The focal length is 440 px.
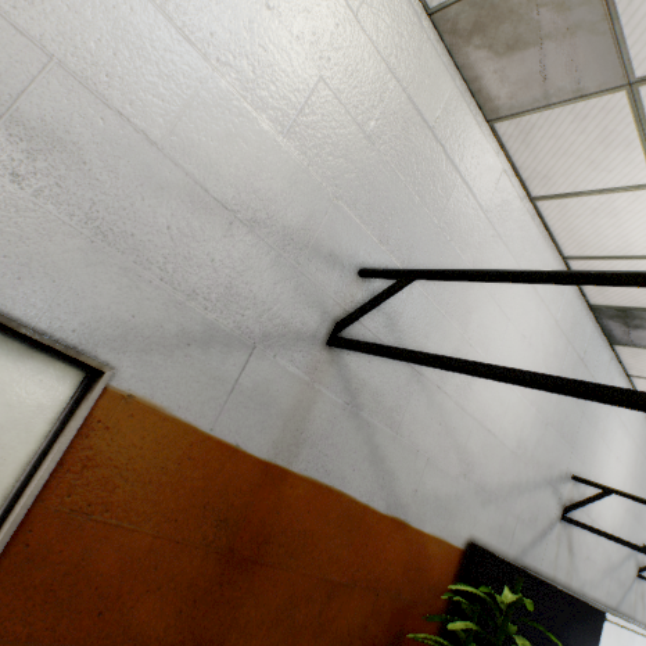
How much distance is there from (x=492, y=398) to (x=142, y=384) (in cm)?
286

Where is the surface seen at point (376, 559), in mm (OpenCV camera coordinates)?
(329, 1472, 2880)

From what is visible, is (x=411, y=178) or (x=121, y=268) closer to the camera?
(x=121, y=268)

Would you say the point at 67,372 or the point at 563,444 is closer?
the point at 67,372

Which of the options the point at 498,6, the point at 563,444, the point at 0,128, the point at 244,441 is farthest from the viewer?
the point at 563,444

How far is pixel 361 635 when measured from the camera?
285 cm

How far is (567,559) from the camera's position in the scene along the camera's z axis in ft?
16.8

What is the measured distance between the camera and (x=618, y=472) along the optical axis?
6125 mm

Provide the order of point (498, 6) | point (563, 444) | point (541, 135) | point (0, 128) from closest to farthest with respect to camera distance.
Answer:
point (0, 128) → point (498, 6) → point (541, 135) → point (563, 444)

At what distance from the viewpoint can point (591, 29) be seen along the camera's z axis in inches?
94.6

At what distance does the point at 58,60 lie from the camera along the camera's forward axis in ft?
4.76

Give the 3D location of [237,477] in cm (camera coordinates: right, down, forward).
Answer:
(-41, 72, 212)

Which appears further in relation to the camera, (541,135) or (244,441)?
(541,135)

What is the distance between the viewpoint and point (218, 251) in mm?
1929

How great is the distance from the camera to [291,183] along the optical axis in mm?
2150

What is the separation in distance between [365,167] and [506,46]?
48.3 inches

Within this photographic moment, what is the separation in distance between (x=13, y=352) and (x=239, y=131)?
4.15 feet

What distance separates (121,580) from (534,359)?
12.0 feet

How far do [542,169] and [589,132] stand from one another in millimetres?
478

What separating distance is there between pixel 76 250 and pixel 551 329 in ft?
13.6

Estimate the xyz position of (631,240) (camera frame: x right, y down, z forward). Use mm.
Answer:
(2552, -696, 3732)

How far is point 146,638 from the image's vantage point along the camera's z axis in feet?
6.25

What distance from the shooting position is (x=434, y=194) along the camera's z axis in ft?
9.58
